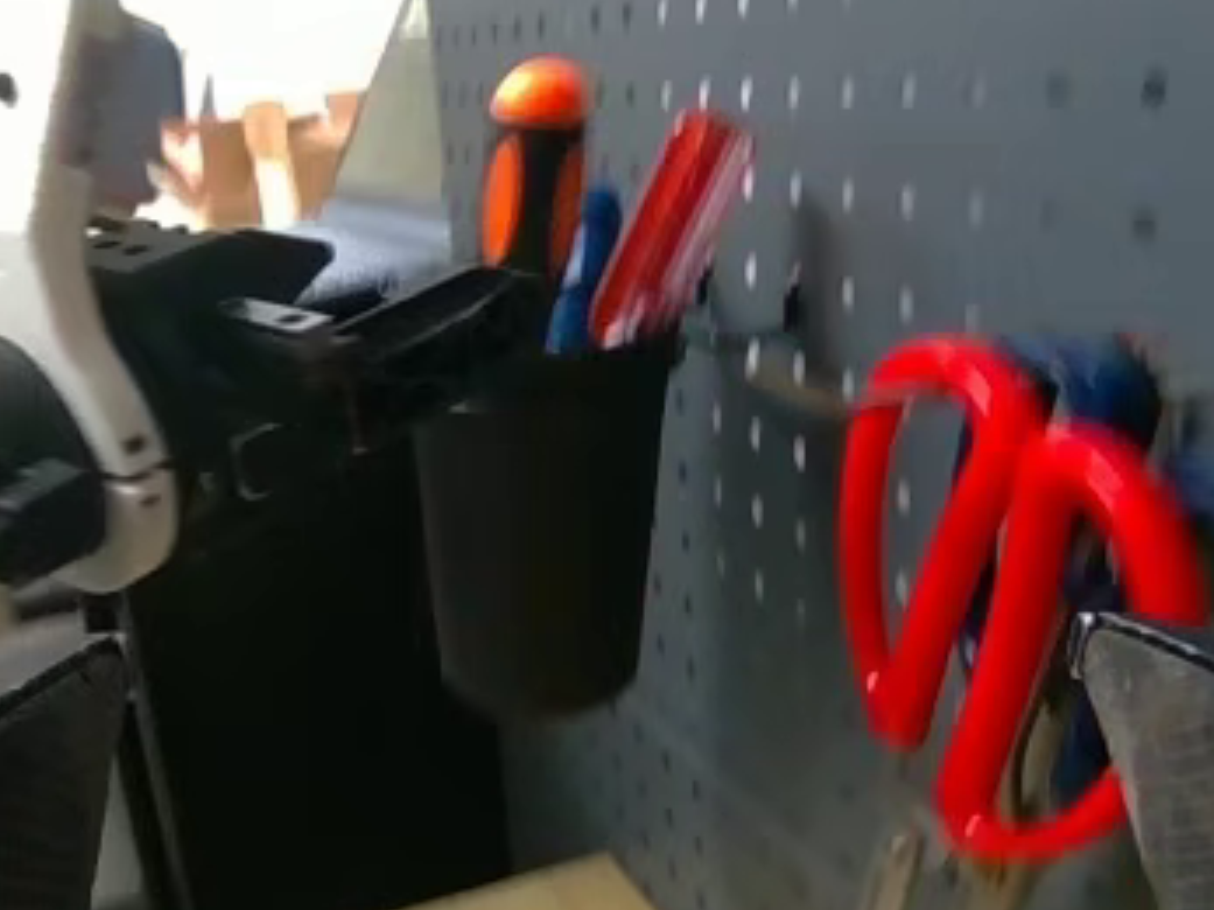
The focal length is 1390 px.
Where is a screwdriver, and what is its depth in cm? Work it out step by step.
Position in the image: (540, 110)
Endpoints: (488, 167), (582, 172)
Span in pixels = √((582 − 488)² + (172 − 167)²) = 94 px
True span ≈ 2.6 cm
Distance from the camera = focal length × true span ÷ span in pixels = 1390 × 2.6 ÷ 94 = 38.4 cm
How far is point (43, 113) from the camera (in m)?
0.235
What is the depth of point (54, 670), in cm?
9.4
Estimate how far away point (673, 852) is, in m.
0.549
